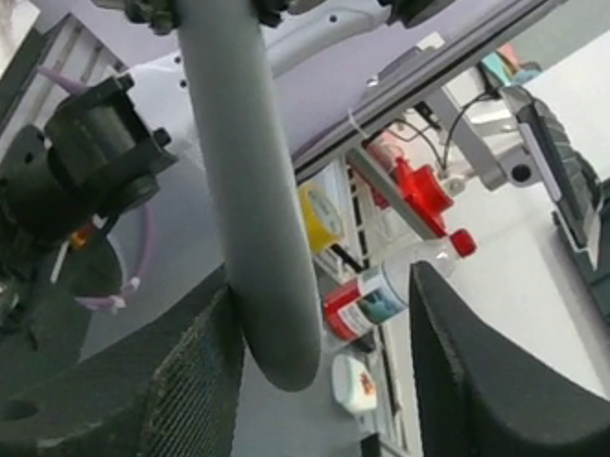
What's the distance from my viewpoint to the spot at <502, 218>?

2.977 meters

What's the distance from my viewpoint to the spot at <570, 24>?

3.533 meters

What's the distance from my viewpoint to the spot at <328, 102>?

0.862 meters

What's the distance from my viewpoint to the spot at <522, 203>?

2.943 meters

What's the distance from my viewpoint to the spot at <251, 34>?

0.089 meters

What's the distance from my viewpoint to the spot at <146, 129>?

0.514 meters

